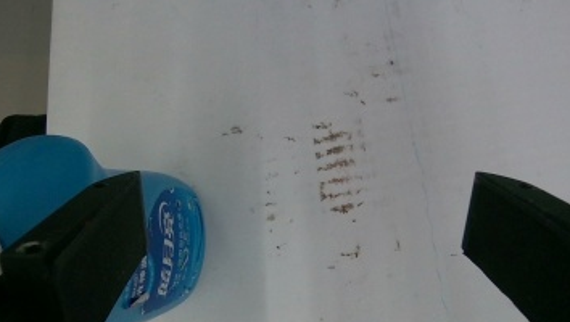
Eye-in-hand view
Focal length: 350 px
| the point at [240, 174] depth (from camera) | 273 millimeters |
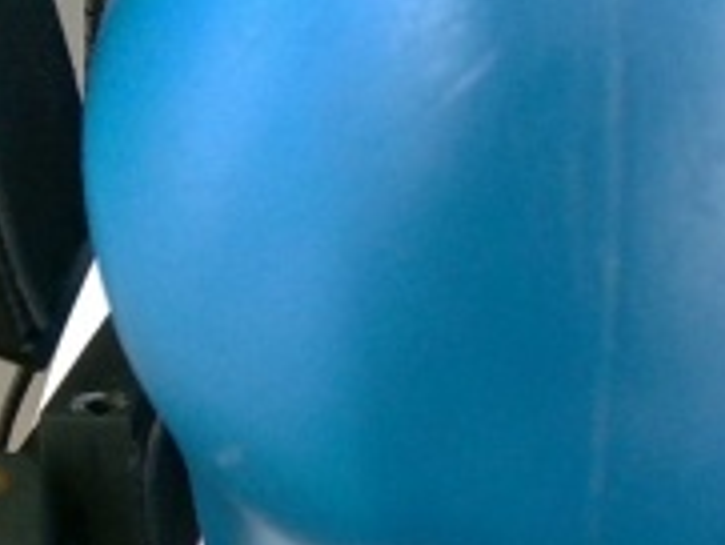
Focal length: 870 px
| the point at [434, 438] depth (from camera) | 52 millimeters |
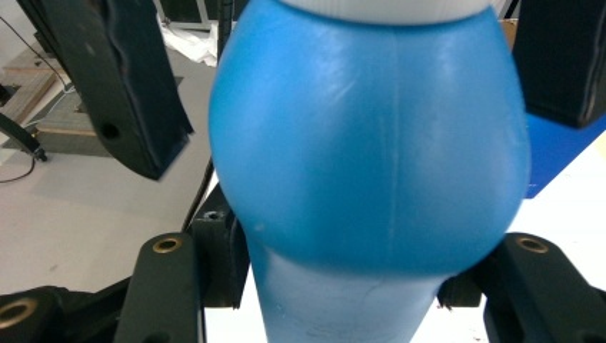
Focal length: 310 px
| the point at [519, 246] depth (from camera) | 73 millimeters |
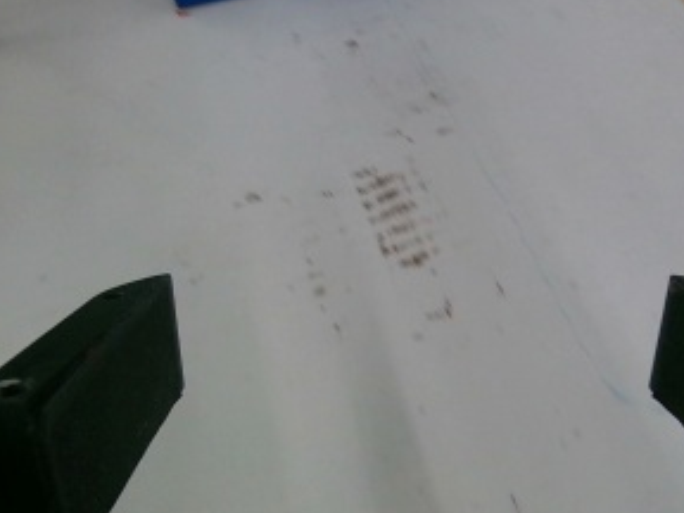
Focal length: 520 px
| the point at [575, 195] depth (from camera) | 294 millimeters |
